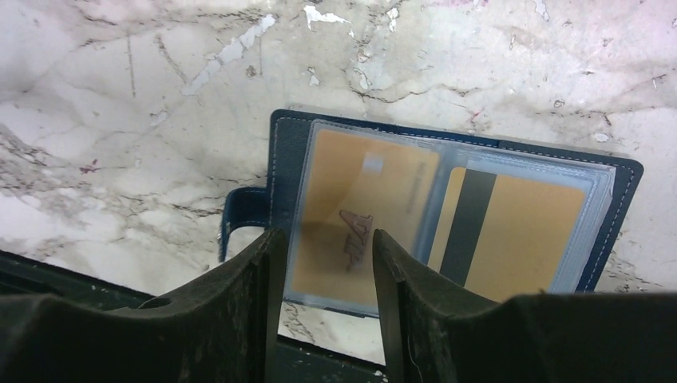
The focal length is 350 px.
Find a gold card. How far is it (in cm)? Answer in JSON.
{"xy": [367, 185], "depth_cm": 16.2}
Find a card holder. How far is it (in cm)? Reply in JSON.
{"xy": [259, 207], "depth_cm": 17.9}
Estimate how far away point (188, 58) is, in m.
0.166
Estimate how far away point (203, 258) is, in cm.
20.2
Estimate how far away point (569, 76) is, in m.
0.140
